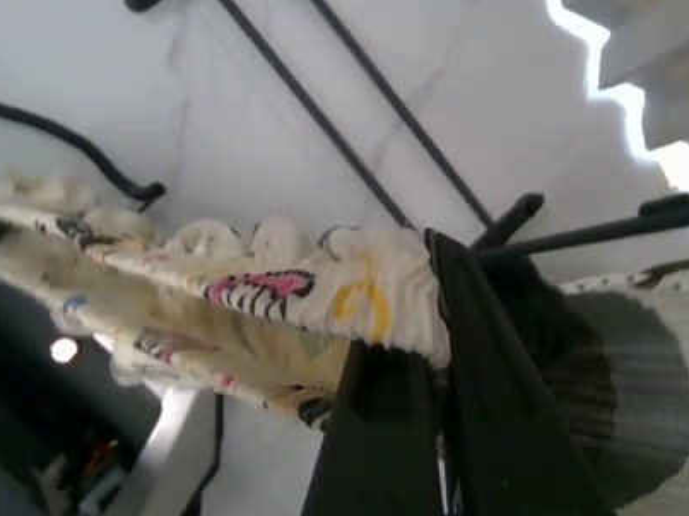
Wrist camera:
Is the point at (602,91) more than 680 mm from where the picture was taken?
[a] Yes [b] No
[a]

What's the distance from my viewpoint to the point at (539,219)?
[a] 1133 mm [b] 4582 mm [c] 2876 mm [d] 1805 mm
[a]

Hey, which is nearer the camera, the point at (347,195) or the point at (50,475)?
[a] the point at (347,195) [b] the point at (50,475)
[b]

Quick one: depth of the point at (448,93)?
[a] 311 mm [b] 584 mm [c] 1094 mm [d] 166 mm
[c]

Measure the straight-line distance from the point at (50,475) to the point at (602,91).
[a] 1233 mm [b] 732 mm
[a]

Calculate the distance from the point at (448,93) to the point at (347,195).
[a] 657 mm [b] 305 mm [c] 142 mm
[b]

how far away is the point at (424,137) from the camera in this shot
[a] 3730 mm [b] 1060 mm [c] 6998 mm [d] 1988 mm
[b]

